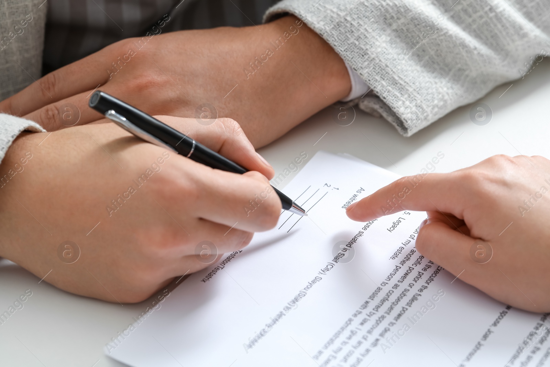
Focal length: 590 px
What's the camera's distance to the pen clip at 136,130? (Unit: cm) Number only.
30.1
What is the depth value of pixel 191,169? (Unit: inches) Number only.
11.6
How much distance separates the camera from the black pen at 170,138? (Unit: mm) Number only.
305
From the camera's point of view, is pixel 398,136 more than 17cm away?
yes
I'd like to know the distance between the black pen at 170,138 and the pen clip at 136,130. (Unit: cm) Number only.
1.8
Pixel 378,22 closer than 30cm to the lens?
no
